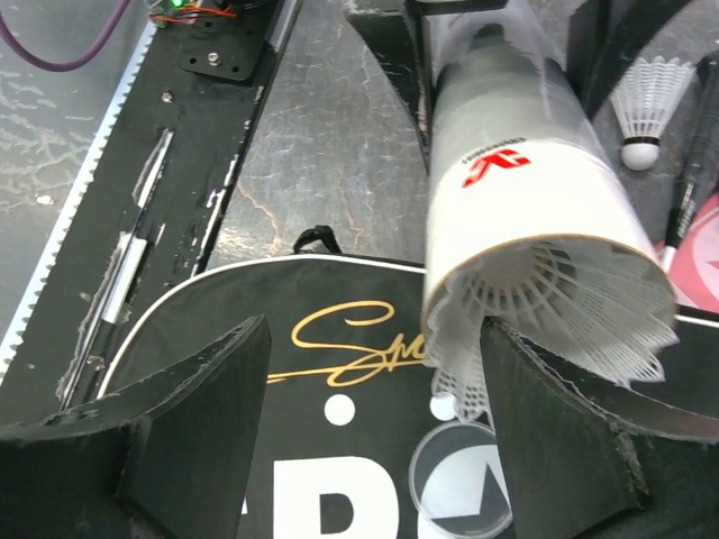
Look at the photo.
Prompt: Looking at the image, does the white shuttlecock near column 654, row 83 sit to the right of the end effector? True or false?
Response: true

